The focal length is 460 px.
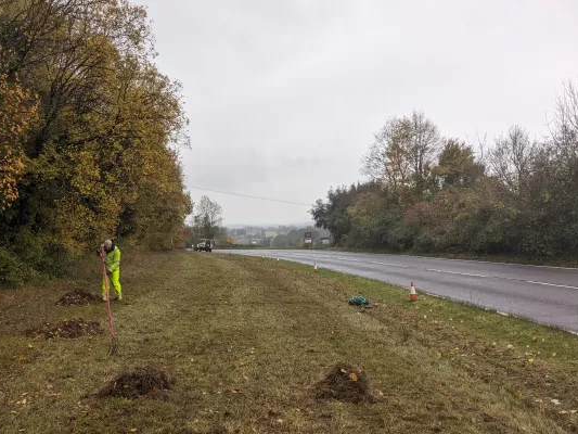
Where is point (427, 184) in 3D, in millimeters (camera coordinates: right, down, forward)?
(13800, -3172, 45916)

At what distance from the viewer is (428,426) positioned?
462 centimetres

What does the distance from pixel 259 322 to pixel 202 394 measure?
4334 millimetres

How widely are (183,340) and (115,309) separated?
410cm

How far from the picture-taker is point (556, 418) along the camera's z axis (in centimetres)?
491

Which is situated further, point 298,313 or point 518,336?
point 298,313

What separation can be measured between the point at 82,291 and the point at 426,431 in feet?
37.4

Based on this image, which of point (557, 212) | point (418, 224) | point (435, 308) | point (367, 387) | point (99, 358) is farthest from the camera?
point (418, 224)

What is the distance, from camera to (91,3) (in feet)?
52.9

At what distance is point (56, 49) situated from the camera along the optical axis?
51.9 ft

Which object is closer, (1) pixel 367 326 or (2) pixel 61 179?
(1) pixel 367 326

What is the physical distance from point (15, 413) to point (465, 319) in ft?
27.8

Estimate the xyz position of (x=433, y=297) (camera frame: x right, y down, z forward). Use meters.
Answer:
(4.13, 2.32, 13.24)

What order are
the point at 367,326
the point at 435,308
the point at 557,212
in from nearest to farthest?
the point at 367,326 → the point at 435,308 → the point at 557,212

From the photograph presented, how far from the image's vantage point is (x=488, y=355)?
7345mm

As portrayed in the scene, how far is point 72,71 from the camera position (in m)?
16.7

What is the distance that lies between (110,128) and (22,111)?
5.42 meters

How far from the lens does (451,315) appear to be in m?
10.7

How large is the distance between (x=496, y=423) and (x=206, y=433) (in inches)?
114

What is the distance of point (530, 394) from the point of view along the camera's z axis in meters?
5.65

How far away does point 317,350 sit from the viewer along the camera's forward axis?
7.59 metres

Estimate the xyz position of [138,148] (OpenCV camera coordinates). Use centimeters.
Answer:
(-525, -240, 1623)

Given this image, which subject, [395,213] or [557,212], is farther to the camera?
[395,213]
